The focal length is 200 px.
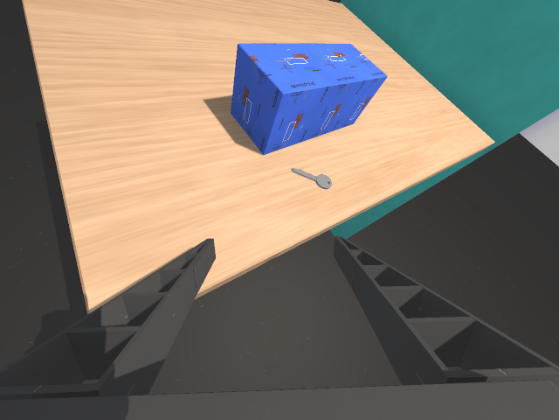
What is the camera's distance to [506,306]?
1248 mm

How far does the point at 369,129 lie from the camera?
34.9 centimetres

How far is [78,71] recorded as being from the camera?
22.3cm

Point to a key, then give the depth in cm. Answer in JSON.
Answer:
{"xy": [319, 178], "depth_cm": 25.0}

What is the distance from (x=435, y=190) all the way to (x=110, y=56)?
79.45 inches

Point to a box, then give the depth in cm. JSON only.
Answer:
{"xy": [300, 90], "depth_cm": 19.0}

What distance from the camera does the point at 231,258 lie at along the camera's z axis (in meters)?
0.176

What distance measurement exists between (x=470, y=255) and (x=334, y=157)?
1695 mm

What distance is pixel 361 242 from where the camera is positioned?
1.152 meters

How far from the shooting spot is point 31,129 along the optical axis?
0.908 meters

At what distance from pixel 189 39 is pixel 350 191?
34.3 centimetres

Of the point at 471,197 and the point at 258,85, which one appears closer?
the point at 258,85

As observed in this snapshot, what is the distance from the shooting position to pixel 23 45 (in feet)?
3.648

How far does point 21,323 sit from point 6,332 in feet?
0.110

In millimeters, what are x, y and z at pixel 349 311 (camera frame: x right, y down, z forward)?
(331, 475, 942)

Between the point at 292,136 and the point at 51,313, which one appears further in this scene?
the point at 51,313

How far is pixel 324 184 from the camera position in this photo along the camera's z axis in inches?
9.80

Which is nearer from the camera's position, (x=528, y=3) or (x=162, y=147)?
(x=162, y=147)

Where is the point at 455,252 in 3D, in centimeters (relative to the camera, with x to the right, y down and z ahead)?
(118.4, 28.5, 134.7)
